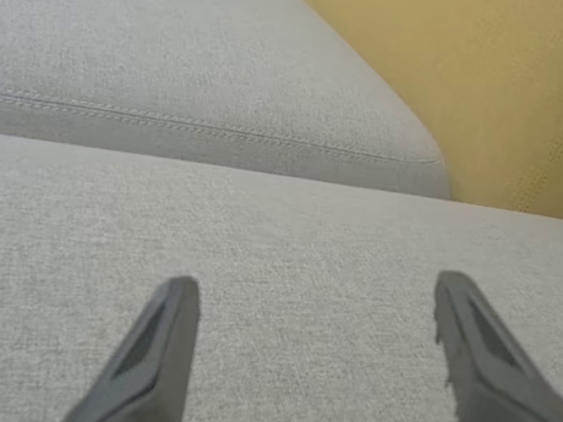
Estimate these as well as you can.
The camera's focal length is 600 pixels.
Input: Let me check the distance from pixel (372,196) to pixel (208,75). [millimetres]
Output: 223 mm
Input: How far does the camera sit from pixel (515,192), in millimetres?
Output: 636 mm
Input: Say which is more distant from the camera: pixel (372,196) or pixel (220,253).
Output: Pixel (372,196)
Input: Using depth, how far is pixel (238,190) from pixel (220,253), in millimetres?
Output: 82 mm
